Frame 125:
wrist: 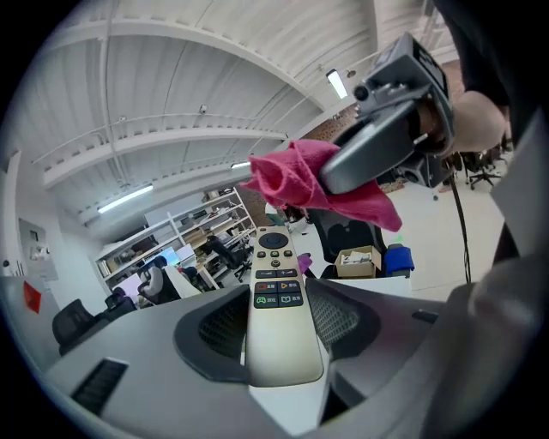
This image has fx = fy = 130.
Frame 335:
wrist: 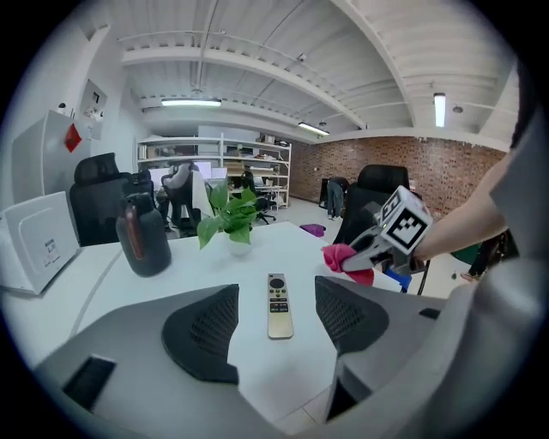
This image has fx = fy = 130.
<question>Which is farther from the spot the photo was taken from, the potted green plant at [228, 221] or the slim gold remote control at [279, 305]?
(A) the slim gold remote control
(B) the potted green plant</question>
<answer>B</answer>
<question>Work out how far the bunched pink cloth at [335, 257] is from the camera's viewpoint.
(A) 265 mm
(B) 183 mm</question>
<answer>A</answer>
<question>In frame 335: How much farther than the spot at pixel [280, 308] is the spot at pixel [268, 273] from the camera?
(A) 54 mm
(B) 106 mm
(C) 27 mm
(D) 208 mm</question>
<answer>B</answer>
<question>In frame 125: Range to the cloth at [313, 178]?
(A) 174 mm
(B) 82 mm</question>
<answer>B</answer>
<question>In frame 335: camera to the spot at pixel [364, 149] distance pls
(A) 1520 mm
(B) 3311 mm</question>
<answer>B</answer>
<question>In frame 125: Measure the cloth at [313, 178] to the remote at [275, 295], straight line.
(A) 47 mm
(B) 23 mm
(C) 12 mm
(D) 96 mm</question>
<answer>D</answer>
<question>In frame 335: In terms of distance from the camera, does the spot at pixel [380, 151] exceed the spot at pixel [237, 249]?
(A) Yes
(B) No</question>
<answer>A</answer>
